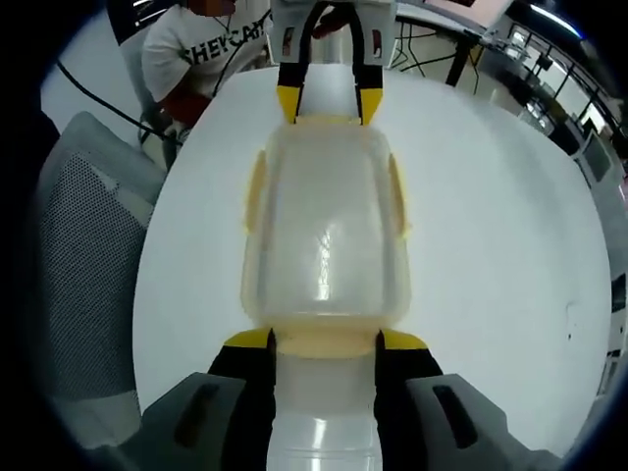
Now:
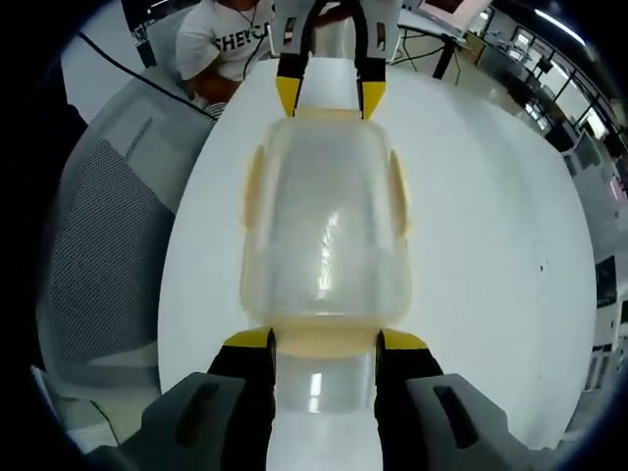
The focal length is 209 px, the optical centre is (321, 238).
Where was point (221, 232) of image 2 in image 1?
[180, 354]
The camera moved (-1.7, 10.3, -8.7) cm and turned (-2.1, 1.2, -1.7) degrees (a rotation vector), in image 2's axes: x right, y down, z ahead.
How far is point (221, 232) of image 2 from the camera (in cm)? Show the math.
In image 1: (180, 354)
Lens distortion: too large to triangulate
Estimated depth: about 22.1 cm
